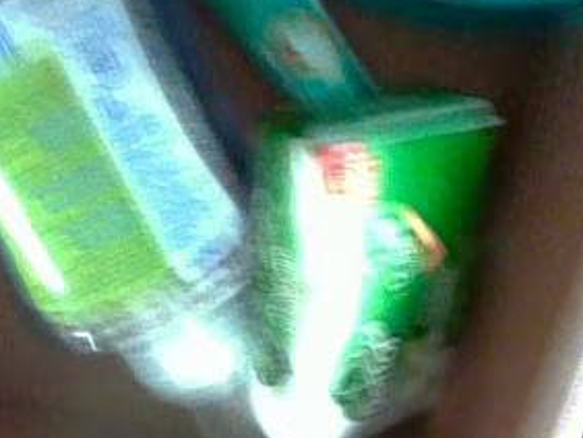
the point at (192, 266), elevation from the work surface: 1.7 inches
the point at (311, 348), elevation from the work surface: 2.2 inches
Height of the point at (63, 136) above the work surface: 1.7 inches
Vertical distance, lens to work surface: 8.2 inches
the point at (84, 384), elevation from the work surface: 0.0 inches
